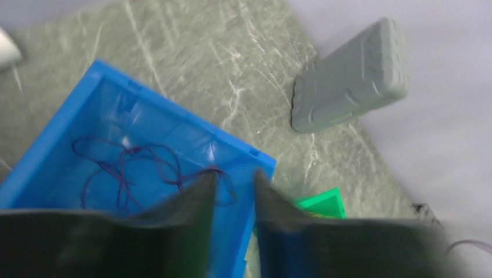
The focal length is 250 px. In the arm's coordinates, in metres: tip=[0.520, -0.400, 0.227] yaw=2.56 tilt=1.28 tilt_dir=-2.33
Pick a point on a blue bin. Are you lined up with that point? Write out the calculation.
Blue bin: at (111, 110)
Where the gripper would land, going straight down: (155, 199)
Gap right in the image: about -0.069 m
Gap up in the image: about 0.083 m
Image right, in the arm's axes = (cos(yaw), sin(yaw)) = (cos(2.56), sin(2.56)) = (-0.836, 0.549)
Image up, in the arm's axes = (-sin(yaw), cos(yaw)) = (-0.549, -0.836)
Move = gap right * image right + gap up * image up = -0.069 * (-0.836, 0.549) + 0.083 * (-0.549, -0.836) = (0.012, -0.107) m
Goal = tip + move = (0.520, -0.400) + (0.012, -0.107) = (0.532, -0.507) m
Distance to move = sqrt(0.012^2 + (-0.107)^2) = 0.108 m
Lined up (within 0.02 m)? 0.108 >= 0.02, so no
